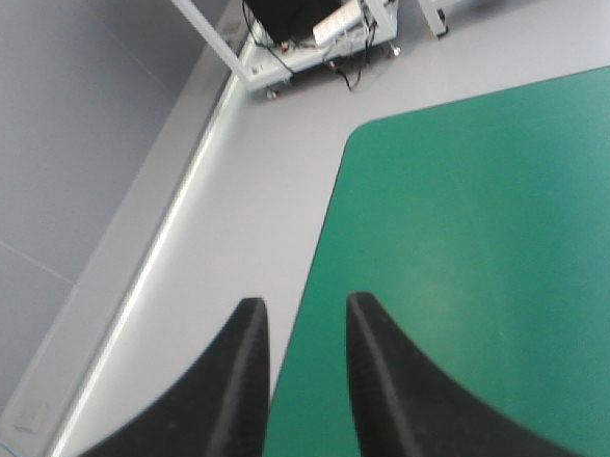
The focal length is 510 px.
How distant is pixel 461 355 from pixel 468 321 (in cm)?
2.8

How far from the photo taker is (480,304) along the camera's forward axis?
41.5 centimetres

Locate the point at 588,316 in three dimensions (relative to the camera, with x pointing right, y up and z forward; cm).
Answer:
(19.8, -6.1, 37.0)

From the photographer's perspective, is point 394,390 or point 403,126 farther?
point 403,126

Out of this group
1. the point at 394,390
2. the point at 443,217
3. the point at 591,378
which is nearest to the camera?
the point at 394,390

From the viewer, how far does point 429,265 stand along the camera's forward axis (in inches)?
18.06

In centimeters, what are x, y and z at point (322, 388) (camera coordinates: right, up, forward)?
(1.5, -13.4, 44.1)

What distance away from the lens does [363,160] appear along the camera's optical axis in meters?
0.58

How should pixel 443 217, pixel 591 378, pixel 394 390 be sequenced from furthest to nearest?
pixel 443 217
pixel 591 378
pixel 394 390

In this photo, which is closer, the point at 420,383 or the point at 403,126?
the point at 420,383

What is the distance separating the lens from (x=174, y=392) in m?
0.08

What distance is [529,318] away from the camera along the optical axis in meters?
0.39

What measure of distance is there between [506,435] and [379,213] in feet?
1.51

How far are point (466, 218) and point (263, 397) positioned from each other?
394 millimetres

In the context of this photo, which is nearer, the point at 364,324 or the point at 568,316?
the point at 364,324

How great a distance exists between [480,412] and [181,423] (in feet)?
0.13

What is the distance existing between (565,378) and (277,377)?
235mm

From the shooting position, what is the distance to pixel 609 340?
0.35 meters

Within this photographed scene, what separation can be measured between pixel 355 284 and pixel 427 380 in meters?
0.41

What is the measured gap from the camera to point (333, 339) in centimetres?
46.5

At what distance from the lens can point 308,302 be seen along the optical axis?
1.652ft

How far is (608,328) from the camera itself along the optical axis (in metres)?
0.36

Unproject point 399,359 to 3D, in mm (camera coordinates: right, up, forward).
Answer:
(16, -22, 88)
